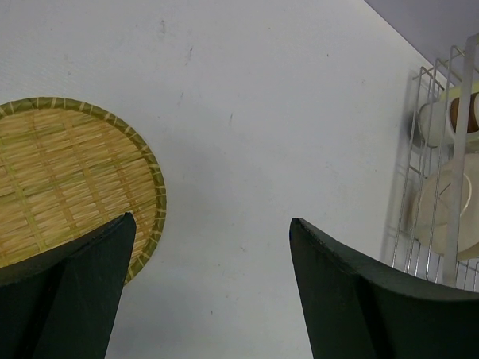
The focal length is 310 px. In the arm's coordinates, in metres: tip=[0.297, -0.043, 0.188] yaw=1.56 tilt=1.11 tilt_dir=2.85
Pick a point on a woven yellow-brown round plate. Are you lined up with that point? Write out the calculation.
Woven yellow-brown round plate: pixel (59, 166)
Spot straight below the gripper: (127, 227)
Error right in the image ≈ -0.064 m
Error up in the image ≈ 0.051 m
Image right, in the arm's axes = (cos(yaw), sin(yaw)) = (cos(1.56), sin(1.56)) = (0.011, 1.000)
Image up, in the arm's axes = (-sin(yaw), cos(yaw)) = (-1.000, 0.011)
Move = error right × image right + error up × image up = -0.064 × (0.011, 1.000) + 0.051 × (-1.000, 0.011) = (-0.052, -0.063) m
New position = tip + move = (0.297, -0.043) + (-0.052, -0.063) = (0.245, -0.106) m
Distance to move = √((-0.052)² + (-0.063)²) = 0.082 m
Lined up (within 0.02 m)? 0.082 ≥ 0.02, so no
